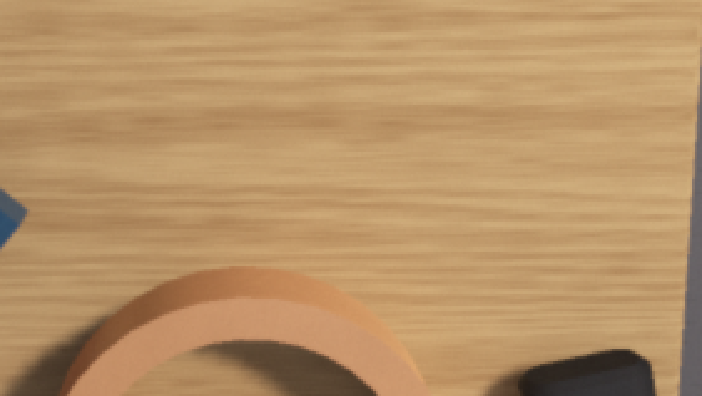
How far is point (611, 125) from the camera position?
276mm

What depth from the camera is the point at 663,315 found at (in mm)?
289

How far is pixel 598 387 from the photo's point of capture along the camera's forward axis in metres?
0.274

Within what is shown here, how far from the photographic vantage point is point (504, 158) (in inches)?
10.81

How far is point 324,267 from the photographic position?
274mm

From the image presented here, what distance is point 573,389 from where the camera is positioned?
27.3 centimetres

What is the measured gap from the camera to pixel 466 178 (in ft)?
0.900
